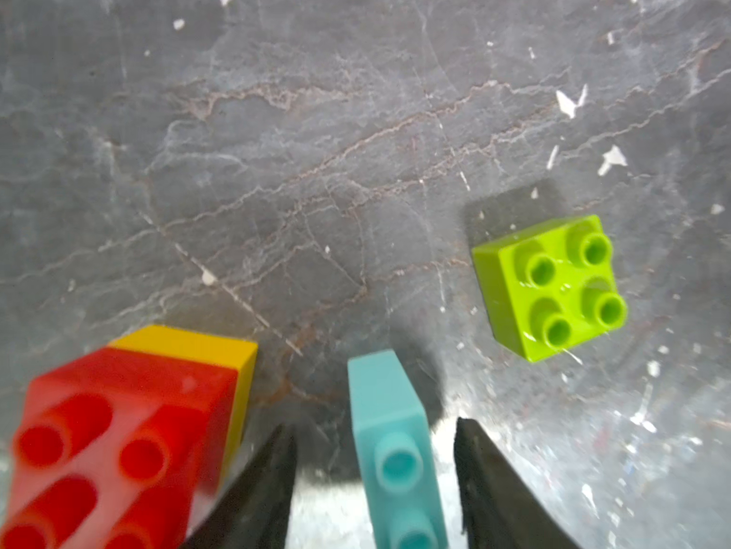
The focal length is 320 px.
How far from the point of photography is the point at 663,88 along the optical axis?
0.105m

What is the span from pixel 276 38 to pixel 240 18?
0.036 feet

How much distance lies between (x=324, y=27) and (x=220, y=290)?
0.080 m

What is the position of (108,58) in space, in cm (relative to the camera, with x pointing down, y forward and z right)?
(-5.6, 8.9, -7.2)

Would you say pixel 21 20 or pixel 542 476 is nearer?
pixel 21 20

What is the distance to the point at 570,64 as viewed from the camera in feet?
0.333

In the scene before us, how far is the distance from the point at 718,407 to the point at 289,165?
177 mm

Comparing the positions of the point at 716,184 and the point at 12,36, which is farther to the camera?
the point at 716,184

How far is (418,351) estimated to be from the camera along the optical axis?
0.105 metres

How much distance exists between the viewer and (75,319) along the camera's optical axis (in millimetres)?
95

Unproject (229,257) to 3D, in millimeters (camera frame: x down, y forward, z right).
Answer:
(-5, 97, -41)

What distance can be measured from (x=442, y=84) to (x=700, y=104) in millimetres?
95

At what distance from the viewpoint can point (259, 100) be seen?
0.308 feet

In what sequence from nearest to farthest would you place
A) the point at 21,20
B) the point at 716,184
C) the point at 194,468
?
the point at 194,468 → the point at 21,20 → the point at 716,184

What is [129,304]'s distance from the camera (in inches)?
3.76

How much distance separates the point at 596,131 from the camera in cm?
10.4

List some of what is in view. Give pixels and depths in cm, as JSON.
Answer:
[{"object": "lt-blue brick", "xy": [385, 385], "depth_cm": 8.1}, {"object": "yellow brick", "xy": [197, 343], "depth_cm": 9.0}, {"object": "red brick", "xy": [117, 450], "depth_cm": 5.7}]

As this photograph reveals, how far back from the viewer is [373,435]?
66 millimetres
